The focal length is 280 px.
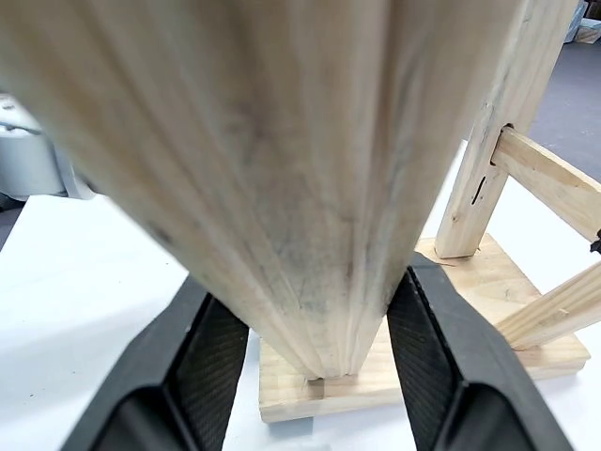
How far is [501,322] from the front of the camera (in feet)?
0.683

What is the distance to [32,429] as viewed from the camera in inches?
8.00

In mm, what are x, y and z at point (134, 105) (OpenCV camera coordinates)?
(-24, -18, 38)

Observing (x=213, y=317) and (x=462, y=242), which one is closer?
(x=213, y=317)

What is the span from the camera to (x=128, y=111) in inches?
1.51

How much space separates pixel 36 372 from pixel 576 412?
420 millimetres

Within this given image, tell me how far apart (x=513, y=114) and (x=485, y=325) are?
203mm

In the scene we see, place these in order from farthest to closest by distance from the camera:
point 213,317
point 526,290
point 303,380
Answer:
point 526,290, point 303,380, point 213,317

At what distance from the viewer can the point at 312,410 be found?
18.4 cm

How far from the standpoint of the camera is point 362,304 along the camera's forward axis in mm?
75

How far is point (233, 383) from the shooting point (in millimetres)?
78

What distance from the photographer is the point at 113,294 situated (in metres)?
0.292

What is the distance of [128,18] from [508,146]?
240 mm

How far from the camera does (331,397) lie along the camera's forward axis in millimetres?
180

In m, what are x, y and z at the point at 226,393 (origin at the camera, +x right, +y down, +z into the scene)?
(-0.022, 0.040, 0.073)

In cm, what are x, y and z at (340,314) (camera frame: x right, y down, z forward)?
(0.7, 2.0, 7.5)

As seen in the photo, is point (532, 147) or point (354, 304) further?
point (532, 147)

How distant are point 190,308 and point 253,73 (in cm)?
4.9

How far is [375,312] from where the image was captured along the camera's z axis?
0.270 ft

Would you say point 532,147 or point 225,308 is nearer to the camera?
point 225,308

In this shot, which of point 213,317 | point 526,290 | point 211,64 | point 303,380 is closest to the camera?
point 211,64

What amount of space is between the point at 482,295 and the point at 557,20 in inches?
7.48

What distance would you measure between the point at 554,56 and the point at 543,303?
154mm
